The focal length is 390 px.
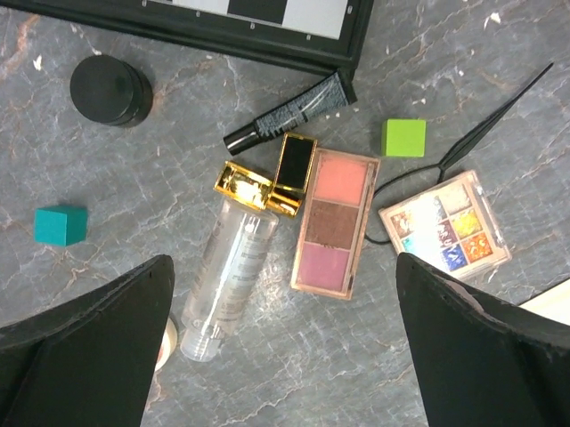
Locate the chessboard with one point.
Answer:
(261, 18)

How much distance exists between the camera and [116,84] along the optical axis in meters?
0.26

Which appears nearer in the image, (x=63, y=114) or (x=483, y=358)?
(x=483, y=358)

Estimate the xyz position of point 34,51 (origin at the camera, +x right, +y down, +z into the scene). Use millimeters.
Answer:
(-190, -123, 291)

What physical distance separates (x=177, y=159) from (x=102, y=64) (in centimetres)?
7.9

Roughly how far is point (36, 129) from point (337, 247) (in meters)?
0.25

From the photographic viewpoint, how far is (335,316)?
0.968 feet

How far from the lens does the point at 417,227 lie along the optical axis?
27.5 cm

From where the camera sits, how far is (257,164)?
286 millimetres

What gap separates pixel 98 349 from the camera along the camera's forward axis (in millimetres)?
90

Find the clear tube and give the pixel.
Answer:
[230, 268]

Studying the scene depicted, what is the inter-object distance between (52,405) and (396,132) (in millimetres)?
232

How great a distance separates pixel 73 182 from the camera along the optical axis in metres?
0.30

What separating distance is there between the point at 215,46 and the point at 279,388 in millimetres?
263

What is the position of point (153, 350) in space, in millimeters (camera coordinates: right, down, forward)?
(-43, 45, 125)

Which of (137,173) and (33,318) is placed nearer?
(33,318)

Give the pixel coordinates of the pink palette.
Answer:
(335, 223)

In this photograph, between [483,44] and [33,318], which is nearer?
[33,318]

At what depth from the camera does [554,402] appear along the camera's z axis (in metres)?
0.06

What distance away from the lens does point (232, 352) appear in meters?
0.31

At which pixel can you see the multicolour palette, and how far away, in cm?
(445, 225), 27.3 cm

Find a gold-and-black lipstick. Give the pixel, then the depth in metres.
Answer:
(294, 170), 0.262 metres
